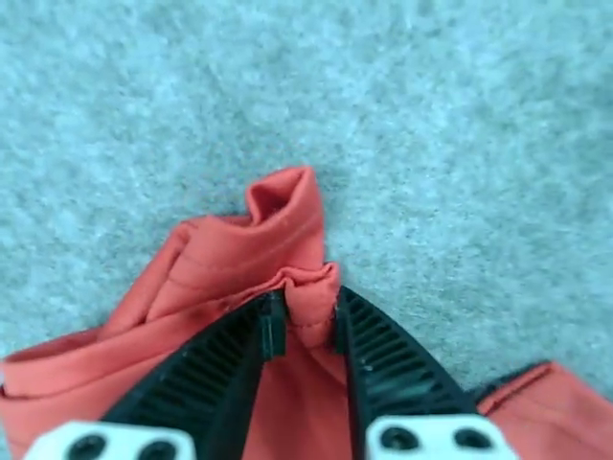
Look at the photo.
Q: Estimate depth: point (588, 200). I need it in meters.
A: 0.105
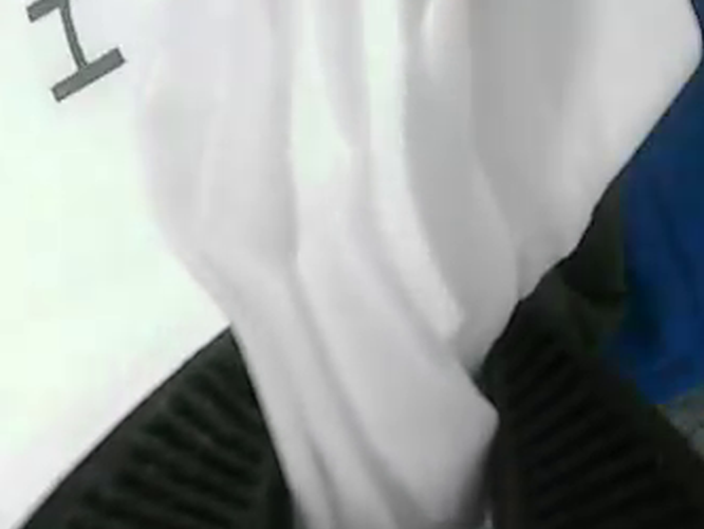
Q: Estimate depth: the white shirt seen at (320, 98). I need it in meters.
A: 0.108
